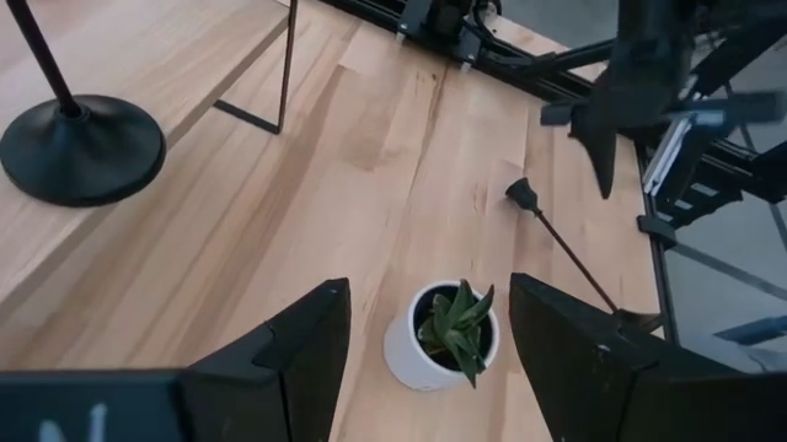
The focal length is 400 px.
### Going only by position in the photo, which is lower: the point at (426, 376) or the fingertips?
In the photo, the point at (426, 376) appears lower than the fingertips.

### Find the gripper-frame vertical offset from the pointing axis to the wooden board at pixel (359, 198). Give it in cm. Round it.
It's 6 centimetres down.

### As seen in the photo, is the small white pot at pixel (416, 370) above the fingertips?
No.

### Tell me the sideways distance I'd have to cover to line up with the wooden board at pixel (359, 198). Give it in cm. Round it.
5 centimetres left.

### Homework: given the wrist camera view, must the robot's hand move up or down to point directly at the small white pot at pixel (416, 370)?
Down in the wrist-cam view.

